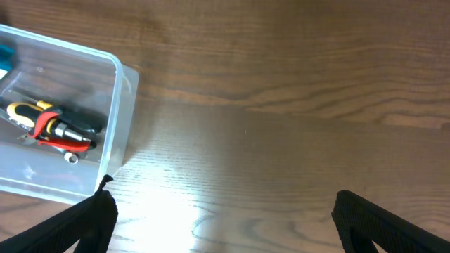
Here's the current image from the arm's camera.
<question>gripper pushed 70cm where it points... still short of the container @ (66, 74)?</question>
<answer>no</answer>
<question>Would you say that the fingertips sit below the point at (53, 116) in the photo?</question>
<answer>yes</answer>
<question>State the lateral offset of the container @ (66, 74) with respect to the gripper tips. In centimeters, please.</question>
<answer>left 24.2</answer>
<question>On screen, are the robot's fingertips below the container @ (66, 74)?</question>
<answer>yes</answer>
